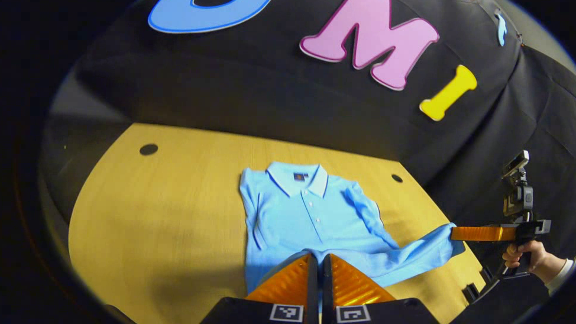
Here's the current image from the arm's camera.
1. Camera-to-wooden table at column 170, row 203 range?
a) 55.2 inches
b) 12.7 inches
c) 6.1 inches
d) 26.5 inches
b) 12.7 inches
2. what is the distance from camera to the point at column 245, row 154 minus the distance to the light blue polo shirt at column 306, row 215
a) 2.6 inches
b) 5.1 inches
b) 5.1 inches
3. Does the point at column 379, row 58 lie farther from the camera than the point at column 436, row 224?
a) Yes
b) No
b) No
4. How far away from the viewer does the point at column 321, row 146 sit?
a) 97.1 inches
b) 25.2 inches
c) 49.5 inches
b) 25.2 inches
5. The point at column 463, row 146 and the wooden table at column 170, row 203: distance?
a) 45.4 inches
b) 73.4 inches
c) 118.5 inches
a) 45.4 inches
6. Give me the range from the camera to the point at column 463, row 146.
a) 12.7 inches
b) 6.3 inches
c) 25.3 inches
c) 25.3 inches
